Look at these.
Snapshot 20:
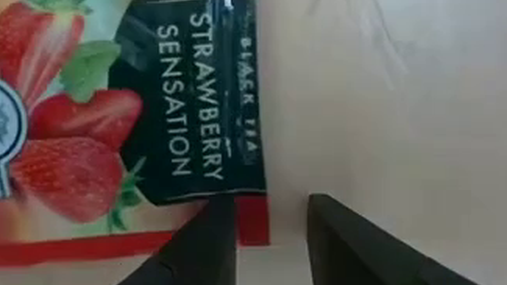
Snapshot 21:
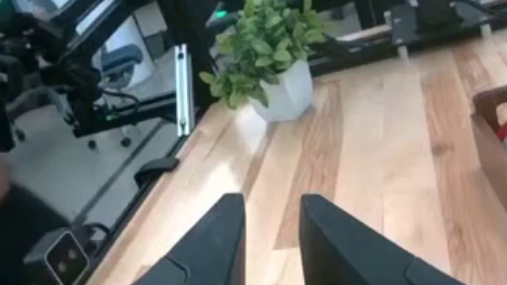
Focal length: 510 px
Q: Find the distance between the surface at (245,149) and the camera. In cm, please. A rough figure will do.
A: Roughly 61 centimetres.
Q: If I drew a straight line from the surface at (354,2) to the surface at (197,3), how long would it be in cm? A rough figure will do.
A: Somewhere around 45 centimetres.
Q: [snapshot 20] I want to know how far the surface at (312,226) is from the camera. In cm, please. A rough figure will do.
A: Looks like 10 centimetres.
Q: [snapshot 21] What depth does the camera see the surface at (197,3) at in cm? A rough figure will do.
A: Depth: 78 centimetres.
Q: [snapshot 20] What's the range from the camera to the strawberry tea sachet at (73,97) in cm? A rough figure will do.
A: About 10 centimetres from the camera.
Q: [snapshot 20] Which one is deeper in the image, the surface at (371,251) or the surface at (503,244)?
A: Probably the surface at (503,244).
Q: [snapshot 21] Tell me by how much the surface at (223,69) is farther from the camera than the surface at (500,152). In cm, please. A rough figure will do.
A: Just about 28 centimetres.
